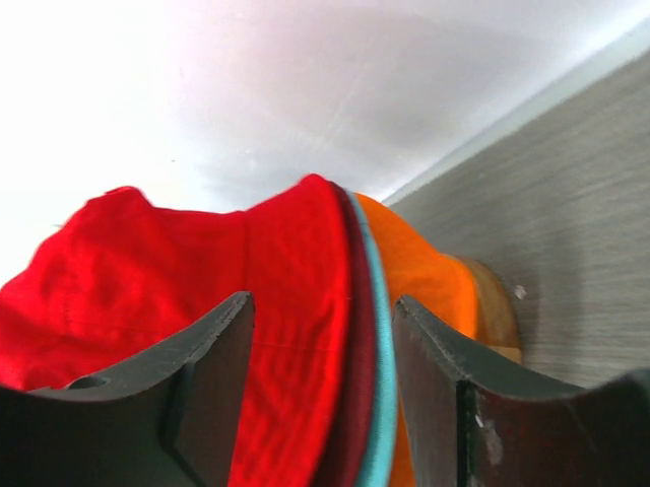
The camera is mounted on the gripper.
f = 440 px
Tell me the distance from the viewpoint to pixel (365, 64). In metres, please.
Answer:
0.287 metres
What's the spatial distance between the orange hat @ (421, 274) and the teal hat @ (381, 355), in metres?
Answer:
0.051 metres
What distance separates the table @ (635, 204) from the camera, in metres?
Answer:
0.187 metres
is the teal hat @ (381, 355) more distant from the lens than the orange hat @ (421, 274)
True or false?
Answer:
False
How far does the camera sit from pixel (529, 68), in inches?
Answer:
10.4 inches
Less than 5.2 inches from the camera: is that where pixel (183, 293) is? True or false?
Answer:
False
